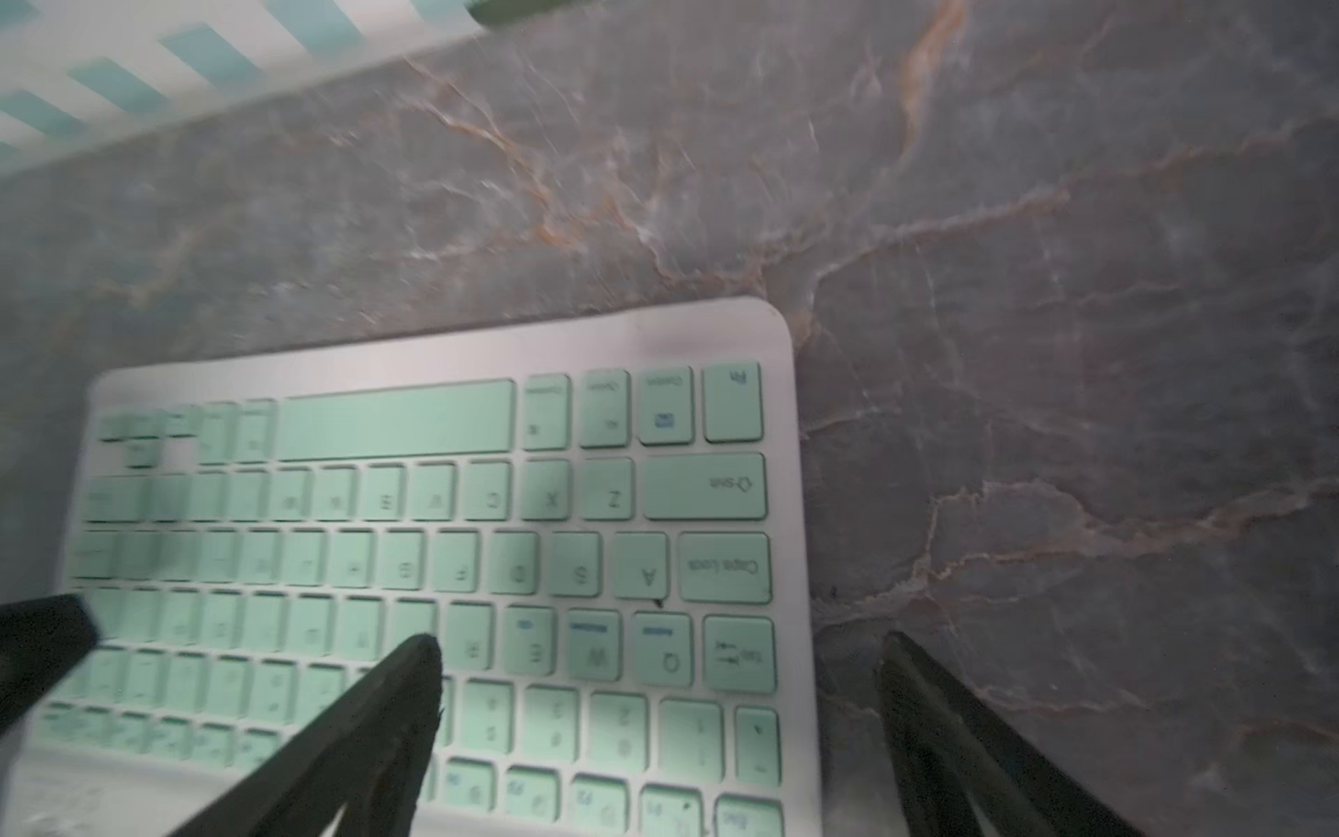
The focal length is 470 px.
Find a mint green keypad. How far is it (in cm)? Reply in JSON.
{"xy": [532, 786], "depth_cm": 11.5}
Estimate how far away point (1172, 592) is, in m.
0.093
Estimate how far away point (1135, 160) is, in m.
0.108
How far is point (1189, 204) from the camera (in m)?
0.104
